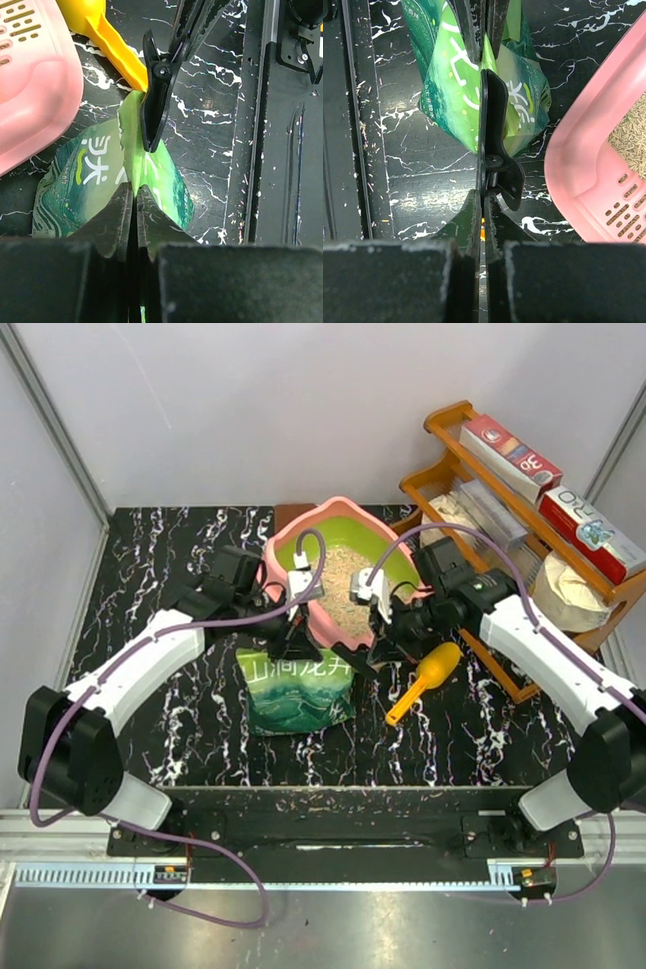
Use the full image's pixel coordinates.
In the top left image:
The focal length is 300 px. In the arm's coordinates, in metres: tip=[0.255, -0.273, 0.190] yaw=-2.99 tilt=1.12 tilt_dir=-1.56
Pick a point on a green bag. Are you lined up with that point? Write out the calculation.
Green bag: pixel (83, 188)
Going straight down, the gripper lands at: (89, 207)
Error right in the picture ≈ -0.022 m
Error up in the picture ≈ 0.004 m
Picture right, in the arm's axes = (cos(yaw), sin(yaw)) = (cos(-2.99), sin(-2.99)) = (-0.989, -0.151)
Picture up, in the arm's axes = (-sin(yaw), cos(yaw)) = (0.151, -0.989)
Move = error right × picture right + error up × picture up = -0.022 × (-0.989, -0.151) + 0.004 × (0.151, -0.989) = (0.022, -0.001) m
Goal = tip + move = (0.255, -0.273) + (0.022, -0.001) = (0.277, -0.274) m
Distance to move = √(0.022² + (-0.001)²) = 0.022 m
Lined up (within 0.02 m)? 0.022 ≥ 0.02, so no
